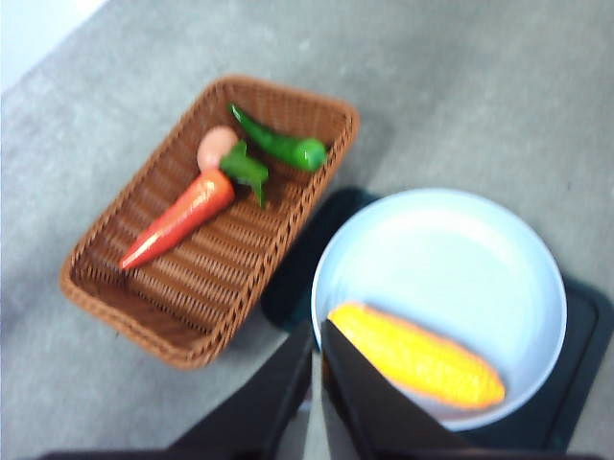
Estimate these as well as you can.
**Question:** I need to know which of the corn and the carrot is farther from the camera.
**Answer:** carrot

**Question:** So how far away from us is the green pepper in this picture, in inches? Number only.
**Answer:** 17.4

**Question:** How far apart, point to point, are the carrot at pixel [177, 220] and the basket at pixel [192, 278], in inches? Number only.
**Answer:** 2.4

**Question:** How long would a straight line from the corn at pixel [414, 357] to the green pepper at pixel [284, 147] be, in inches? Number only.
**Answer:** 9.5

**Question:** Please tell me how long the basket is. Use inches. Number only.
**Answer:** 11.5

